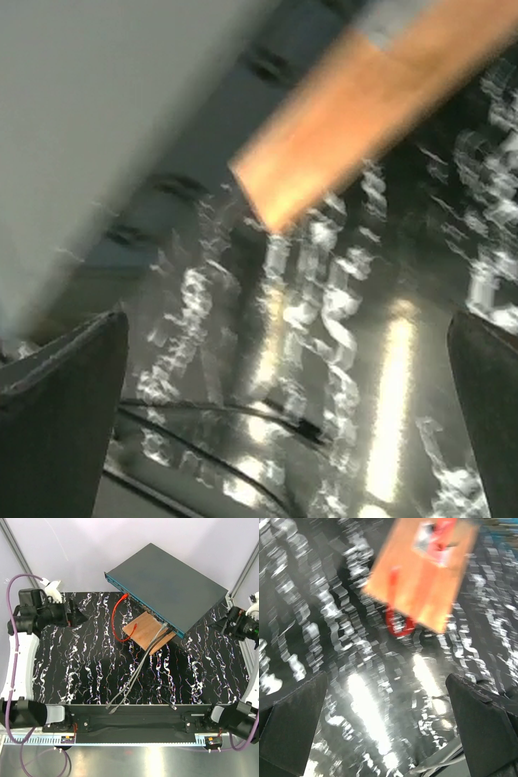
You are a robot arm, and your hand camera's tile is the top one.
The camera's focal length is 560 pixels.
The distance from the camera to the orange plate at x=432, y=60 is 17.0in.
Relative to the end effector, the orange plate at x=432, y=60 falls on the right.
